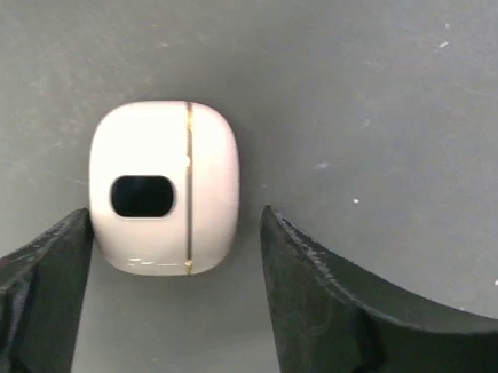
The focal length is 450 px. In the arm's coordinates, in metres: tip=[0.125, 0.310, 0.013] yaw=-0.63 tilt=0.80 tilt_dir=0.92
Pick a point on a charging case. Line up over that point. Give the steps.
Charging case: pixel (164, 166)
Going straight down, the gripper lands at: (177, 220)
Offset right in the picture ≈ -0.004 m
Offset up in the picture ≈ 0.019 m
Picture right, in the arm's axes = (cos(yaw), sin(yaw)) = (cos(-0.63), sin(-0.63)) = (0.808, -0.589)
Picture up, in the arm's axes = (-sin(yaw), cos(yaw)) = (0.589, 0.808)
Move = offset right × picture right + offset up × picture up = -0.004 × (0.808, -0.589) + 0.019 × (0.589, 0.808) = (0.008, 0.018) m
New position = tip + move = (0.125, 0.310) + (0.008, 0.018) = (0.133, 0.328) m
Length of the move = √(0.008² + 0.018²) = 0.01970 m
Lined up already (within 0.02 m)? 0.01970 < 0.02, so yes
